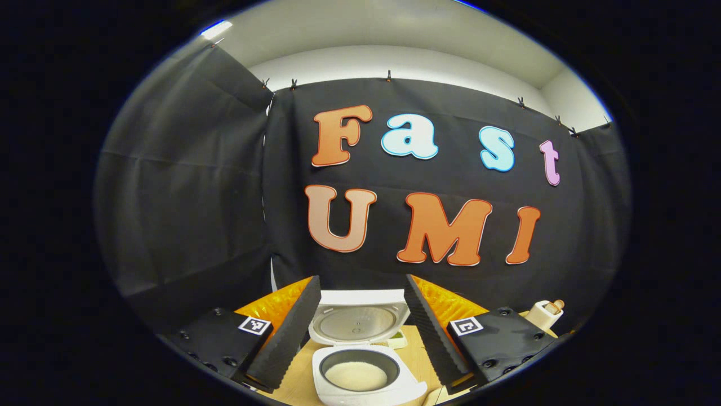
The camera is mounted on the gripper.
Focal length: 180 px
Input: Is the surface at (285,334) less than 40 mm from the camera? Return a boolean.
Output: False
Input: Of the surface at (261,312) and the surface at (294,105), which sits deeper in the scene?
Output: surface at (294,105)
Input: At what distance from the camera does the surface at (457,176) appear, in mm? No need to be exact.
Output: 620
Input: What distance is there between the surface at (457,176) and the surface at (251,226), in mm? No need to be exact.
Output: 904
Input: How long would a straight line from the surface at (261,312) to the surface at (319,128) be, in mm? No need to be exact.
Output: 832
Input: I'd like the distance from the camera to the surface at (319,128). In mm, please. No need to be exact.
Output: 748
